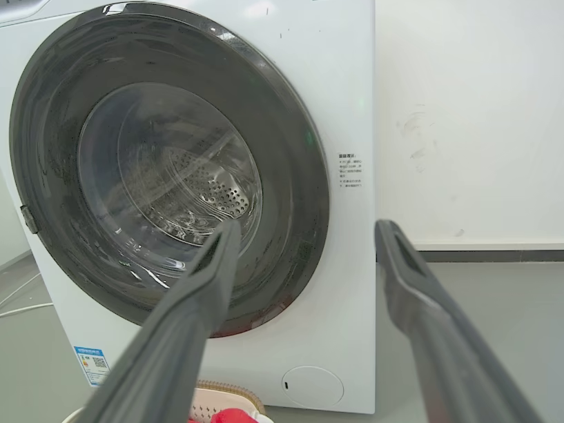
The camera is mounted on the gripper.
- pixel column 471, row 11 or the white washing machine near column 346, row 104 nearer to camera
- The white washing machine near column 346, row 104 sits closer.
- how far is it pixel column 366, row 357 to pixel column 128, row 32
Give it in centimetres. Round it.
- I'd say 58 cm.
- Is it the case that pixel column 556, row 83 lies farther from the camera than pixel column 489, row 240? Answer yes or no.
- no
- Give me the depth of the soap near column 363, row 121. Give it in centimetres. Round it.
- I can't see the soap here.
